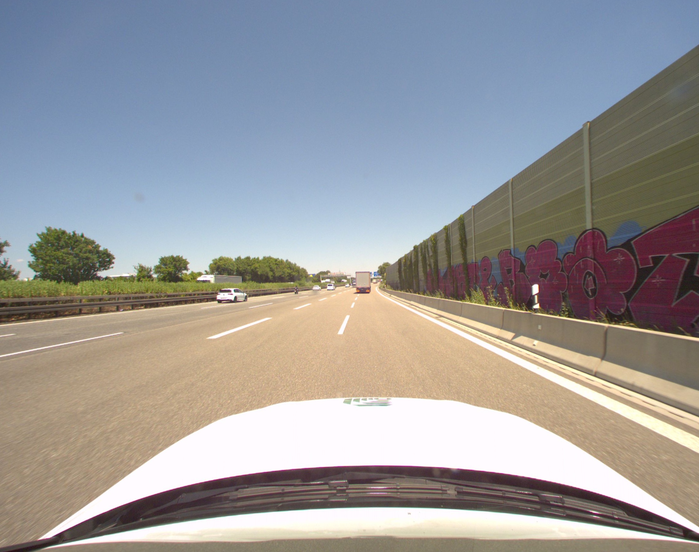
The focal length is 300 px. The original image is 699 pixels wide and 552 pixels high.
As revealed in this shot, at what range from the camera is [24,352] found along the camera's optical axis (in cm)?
783

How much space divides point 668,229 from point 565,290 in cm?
318

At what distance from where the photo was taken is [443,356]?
6.20 meters

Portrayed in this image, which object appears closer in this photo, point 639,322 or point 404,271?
point 639,322

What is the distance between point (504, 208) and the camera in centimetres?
1194

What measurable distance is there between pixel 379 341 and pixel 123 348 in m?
6.85

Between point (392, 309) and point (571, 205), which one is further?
point (392, 309)

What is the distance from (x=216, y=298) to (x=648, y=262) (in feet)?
93.7

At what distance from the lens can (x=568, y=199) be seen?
820cm

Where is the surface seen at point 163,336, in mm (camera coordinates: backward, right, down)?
(-10033, -6106, 1985)

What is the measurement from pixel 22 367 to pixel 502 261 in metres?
14.5

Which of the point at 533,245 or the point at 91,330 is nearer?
the point at 533,245

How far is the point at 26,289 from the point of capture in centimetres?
1582

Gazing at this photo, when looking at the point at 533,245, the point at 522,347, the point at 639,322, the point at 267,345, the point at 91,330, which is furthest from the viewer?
the point at 91,330

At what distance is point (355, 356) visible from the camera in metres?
6.47

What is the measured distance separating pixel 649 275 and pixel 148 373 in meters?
10.1

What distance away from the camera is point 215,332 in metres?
10.7

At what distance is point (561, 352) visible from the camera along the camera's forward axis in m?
5.52

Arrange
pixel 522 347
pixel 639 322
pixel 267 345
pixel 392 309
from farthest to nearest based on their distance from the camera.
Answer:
1. pixel 392 309
2. pixel 267 345
3. pixel 522 347
4. pixel 639 322

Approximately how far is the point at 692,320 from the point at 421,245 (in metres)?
24.0

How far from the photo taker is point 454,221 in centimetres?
1851

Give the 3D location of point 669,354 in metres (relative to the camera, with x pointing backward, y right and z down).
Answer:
(-3.64, 4.18, 1.01)

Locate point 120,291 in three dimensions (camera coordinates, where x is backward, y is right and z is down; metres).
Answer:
(-22.65, -16.76, 1.16)
